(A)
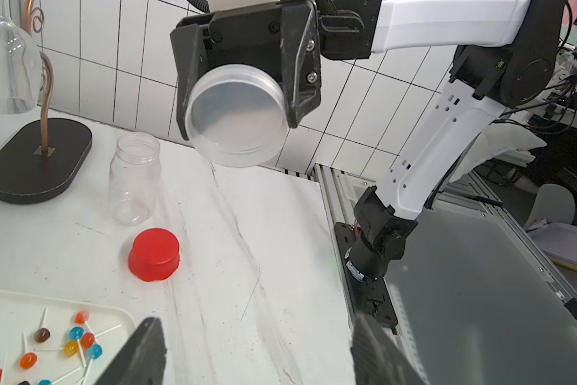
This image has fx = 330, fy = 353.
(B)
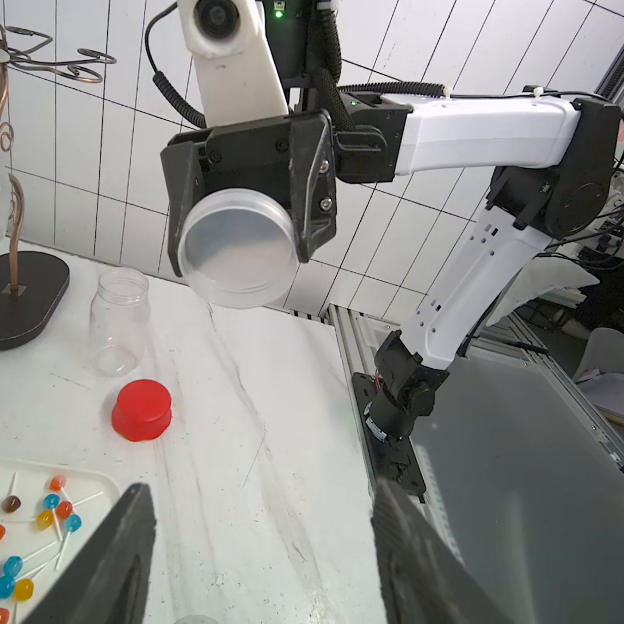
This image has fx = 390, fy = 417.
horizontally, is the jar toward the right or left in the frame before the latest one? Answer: Left
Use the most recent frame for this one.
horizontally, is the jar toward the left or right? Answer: Left
